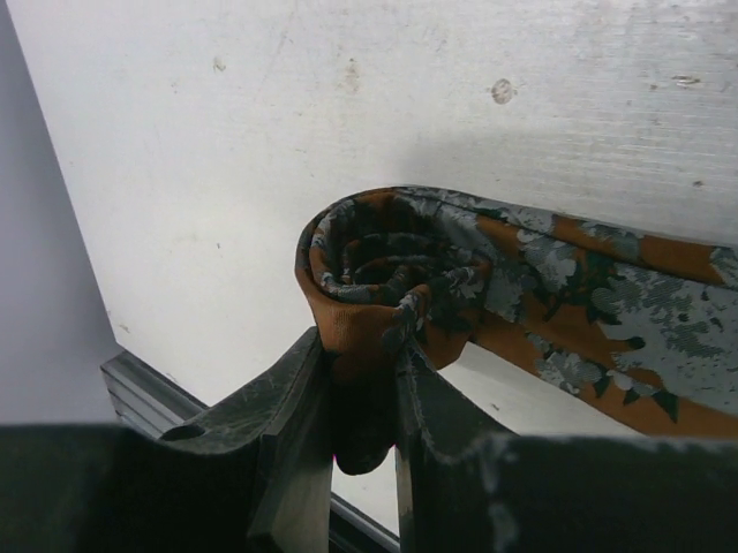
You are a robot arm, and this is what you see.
(1) Which one is more distant from the lens: the spot at x=45, y=142 or the spot at x=674, y=108?
Solution: the spot at x=45, y=142
(2) Does the spot at x=77, y=252 sit beyond the 80cm mark from the camera?
Solution: nope
(3) distance the spot at x=495, y=84 and the spot at x=542, y=315
I need it in cm.
Solution: 7.1cm
(4) How far does the camera sit from the spot at x=564, y=114, in cm?
Solution: 13.8cm
(5) Please report the distance between the lens and the spot at x=129, y=335. I need it in cm.
Solution: 43.8cm
(6) What distance separates the spot at x=495, y=84 from the camera, in cm?
Solution: 14.8cm
(7) Give me the range from the camera to the spot at x=542, y=315. I need it in cm.
Solution: 15.3cm
